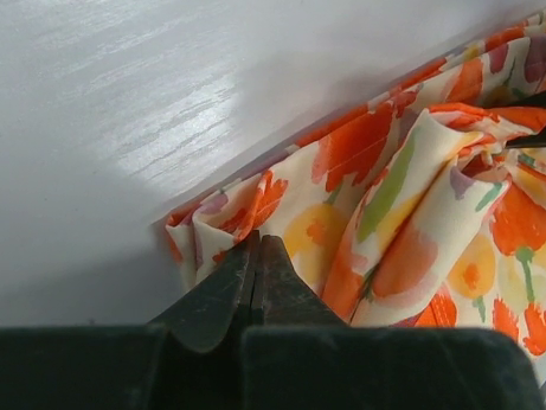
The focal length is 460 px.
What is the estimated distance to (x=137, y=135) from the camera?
0.115m

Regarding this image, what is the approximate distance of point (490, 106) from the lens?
0.638 ft

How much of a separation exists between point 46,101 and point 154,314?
0.066m

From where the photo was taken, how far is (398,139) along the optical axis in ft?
0.553

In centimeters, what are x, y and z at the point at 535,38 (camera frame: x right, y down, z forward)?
(11.2, -7.1, 19.2)

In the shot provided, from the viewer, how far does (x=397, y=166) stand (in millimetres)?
151

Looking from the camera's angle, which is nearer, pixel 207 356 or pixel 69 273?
pixel 207 356

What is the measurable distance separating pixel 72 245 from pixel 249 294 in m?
0.049

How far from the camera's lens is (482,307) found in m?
0.205

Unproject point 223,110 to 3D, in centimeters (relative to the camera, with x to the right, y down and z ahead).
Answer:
(-1.4, -2.6, 12.8)

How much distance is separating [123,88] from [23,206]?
3.5 centimetres

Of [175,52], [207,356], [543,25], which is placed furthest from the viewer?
[543,25]

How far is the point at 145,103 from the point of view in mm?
113

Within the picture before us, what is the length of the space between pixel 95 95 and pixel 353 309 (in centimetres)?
10.7

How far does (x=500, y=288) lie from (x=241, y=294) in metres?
0.162

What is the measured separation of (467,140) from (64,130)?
119 millimetres

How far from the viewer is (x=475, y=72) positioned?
0.180 m

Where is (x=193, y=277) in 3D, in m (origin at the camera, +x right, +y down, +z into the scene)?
(-0.023, 0.021, 0.136)

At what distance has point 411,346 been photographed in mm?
33

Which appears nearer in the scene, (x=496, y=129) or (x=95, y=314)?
(x=95, y=314)

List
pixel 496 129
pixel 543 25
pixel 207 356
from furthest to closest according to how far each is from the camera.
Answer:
pixel 543 25, pixel 496 129, pixel 207 356

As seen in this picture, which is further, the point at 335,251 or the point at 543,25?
the point at 543,25

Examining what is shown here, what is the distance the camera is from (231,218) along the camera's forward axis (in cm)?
13.4
